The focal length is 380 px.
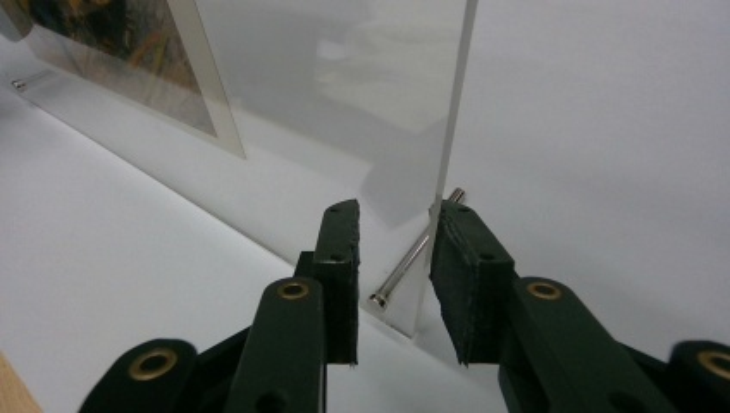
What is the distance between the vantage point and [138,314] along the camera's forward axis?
162mm

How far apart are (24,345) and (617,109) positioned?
0.969 ft

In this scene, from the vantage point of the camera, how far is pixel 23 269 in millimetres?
183

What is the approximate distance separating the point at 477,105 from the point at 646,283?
11.3cm

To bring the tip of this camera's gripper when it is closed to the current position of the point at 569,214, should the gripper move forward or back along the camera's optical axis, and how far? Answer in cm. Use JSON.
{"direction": "forward", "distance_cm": 4.5}

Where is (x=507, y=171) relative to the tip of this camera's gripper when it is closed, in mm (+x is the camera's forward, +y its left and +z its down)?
(62, -58, -23)

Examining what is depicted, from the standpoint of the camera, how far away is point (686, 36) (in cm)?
20.7

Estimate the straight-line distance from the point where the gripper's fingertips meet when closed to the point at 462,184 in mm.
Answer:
74

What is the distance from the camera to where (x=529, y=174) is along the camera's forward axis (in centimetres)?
17.2

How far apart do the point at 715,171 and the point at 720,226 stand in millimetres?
29

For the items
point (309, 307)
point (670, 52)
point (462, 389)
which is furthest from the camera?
point (670, 52)

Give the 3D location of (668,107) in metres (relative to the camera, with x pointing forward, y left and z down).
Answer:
(0.181, -0.148, -0.048)

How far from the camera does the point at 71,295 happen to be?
0.17m

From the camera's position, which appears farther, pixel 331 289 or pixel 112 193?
pixel 112 193

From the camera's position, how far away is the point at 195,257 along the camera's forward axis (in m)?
0.17

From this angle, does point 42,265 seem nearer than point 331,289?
No

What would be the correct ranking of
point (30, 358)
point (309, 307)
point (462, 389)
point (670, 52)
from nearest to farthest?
1. point (309, 307)
2. point (462, 389)
3. point (30, 358)
4. point (670, 52)

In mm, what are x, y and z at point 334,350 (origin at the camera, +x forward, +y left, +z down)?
(80, 6, 31)

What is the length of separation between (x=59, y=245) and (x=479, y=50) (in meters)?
0.26

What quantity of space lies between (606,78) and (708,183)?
0.07 metres

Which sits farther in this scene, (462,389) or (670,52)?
(670,52)

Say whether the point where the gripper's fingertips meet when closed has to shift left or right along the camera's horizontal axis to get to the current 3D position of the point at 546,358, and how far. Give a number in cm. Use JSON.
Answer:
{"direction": "right", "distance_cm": 1.8}

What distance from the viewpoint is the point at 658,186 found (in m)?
0.16

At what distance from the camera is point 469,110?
19.9 cm

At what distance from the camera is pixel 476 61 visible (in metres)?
0.22

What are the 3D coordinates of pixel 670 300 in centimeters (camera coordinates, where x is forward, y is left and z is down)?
(13.3, -10.9, 3.4)
